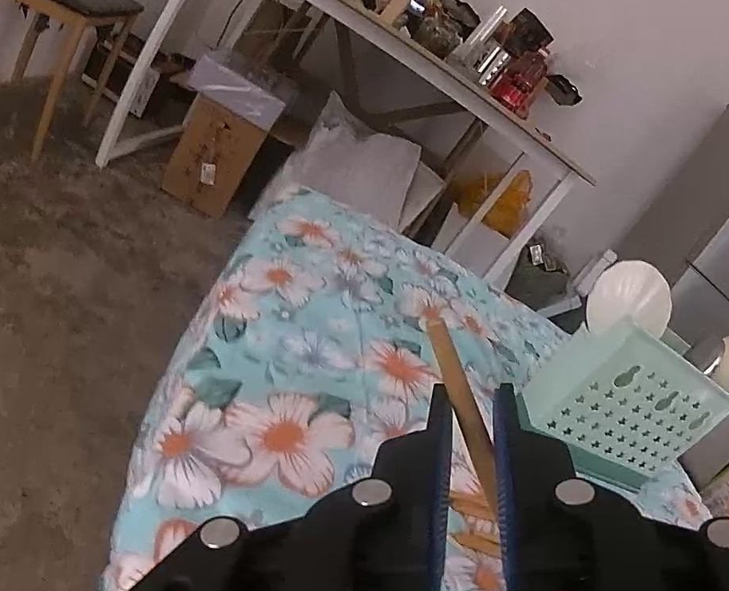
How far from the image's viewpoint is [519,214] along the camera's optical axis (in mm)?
2189

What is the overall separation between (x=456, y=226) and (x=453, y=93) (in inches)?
39.29

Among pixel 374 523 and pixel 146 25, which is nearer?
pixel 374 523

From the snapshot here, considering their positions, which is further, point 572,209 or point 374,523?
point 572,209

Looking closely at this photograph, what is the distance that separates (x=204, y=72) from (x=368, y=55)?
113.6 centimetres

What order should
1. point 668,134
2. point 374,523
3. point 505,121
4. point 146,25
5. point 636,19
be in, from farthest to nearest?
point 668,134 > point 636,19 > point 146,25 > point 505,121 > point 374,523

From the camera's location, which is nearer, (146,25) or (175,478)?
(175,478)

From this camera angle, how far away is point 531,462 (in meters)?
0.088

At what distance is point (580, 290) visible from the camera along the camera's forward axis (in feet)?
7.680

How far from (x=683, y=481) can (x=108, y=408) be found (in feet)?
2.817

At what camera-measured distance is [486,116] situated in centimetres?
105.5

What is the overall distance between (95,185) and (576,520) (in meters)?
1.377

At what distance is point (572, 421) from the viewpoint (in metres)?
0.364

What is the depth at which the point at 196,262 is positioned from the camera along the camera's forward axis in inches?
47.63

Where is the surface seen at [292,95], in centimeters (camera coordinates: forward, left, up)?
(138.3, 23.6, 59.0)

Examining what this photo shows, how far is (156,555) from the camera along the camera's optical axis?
15.9 centimetres

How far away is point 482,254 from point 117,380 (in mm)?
1607

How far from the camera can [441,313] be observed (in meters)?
0.442

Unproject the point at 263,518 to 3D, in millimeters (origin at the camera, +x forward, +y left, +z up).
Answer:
(192, 47, -94)

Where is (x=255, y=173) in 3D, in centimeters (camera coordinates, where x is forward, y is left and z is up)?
(155.1, 36.5, 39.0)

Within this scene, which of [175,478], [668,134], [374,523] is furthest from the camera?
[668,134]

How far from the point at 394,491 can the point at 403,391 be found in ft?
0.763

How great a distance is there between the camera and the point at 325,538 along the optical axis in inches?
2.83
